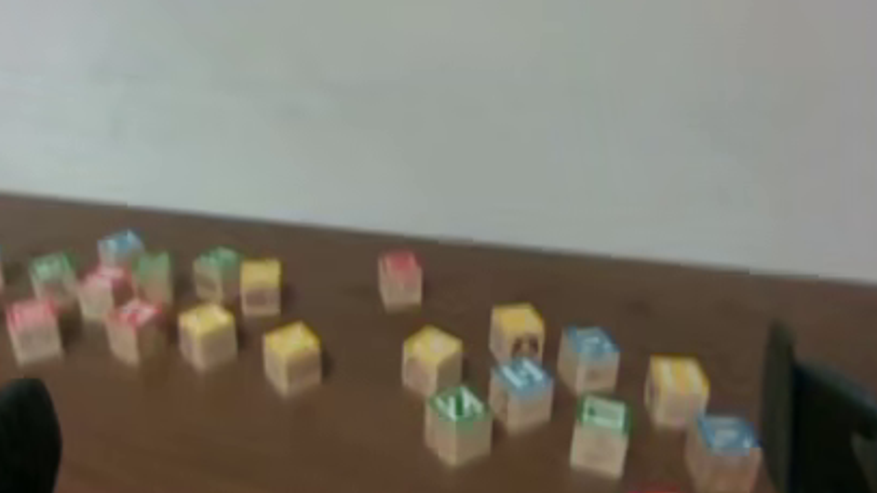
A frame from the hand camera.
Before I do anything, I need to know how wide the blue-lettered block at x=521, y=383 is. In cm, please. Return JSON.
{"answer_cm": 3.9}
What's the distance to the yellow cube at x=517, y=321 from the camera position, in cm? Return JSON.
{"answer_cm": 50.3}
